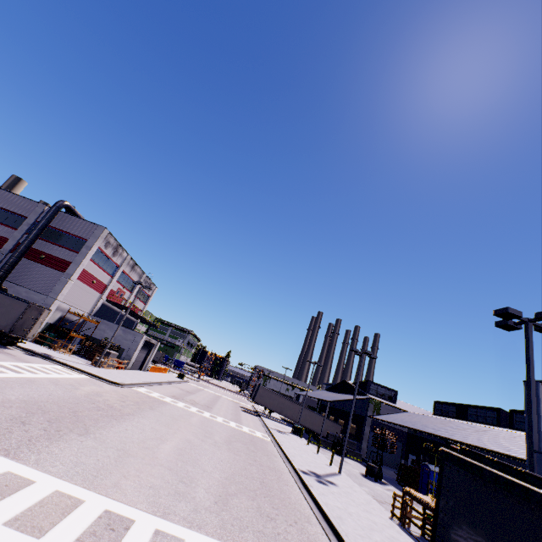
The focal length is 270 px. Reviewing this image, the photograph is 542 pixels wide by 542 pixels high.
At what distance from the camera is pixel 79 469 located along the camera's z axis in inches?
336

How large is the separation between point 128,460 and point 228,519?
448 cm

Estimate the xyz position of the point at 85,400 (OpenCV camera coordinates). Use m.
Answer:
(-11.18, 7.80, 16.38)

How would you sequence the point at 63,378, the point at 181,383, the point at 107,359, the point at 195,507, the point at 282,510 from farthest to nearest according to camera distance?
the point at 181,383
the point at 107,359
the point at 63,378
the point at 282,510
the point at 195,507

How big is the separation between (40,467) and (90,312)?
115ft

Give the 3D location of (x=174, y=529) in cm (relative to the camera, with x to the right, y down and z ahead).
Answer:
(-263, 702, 735)

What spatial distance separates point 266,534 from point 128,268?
139ft

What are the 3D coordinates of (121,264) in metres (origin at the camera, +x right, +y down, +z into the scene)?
(-22.55, -0.96, 40.88)

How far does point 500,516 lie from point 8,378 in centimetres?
2090

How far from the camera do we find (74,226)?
33969 mm

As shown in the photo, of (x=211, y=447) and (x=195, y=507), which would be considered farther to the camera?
(x=211, y=447)

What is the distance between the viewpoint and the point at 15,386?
552 inches

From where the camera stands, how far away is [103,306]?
40469 mm

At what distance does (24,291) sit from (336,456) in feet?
133

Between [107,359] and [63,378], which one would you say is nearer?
[63,378]

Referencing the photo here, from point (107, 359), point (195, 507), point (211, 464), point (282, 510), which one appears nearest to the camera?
point (195, 507)

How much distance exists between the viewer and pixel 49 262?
32.0 meters

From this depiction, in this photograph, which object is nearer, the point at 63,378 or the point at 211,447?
the point at 211,447

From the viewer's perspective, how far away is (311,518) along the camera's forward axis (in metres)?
11.5

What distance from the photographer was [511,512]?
2.44 meters

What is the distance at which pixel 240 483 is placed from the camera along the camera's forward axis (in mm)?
12406

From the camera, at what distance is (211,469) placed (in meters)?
12.8

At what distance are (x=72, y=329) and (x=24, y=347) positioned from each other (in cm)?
1169
